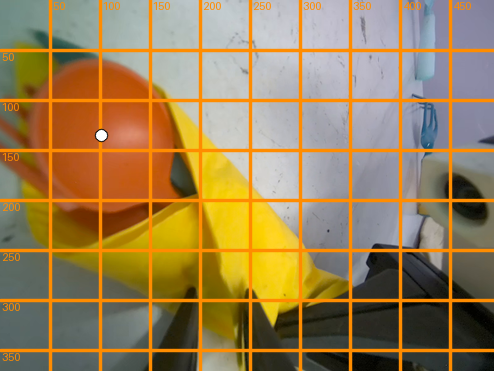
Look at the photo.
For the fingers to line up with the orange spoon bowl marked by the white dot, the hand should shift 35 millimeters to the left.
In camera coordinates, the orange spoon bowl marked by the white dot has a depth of 61 millimeters.
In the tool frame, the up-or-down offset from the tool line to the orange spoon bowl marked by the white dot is 72 millimeters up.
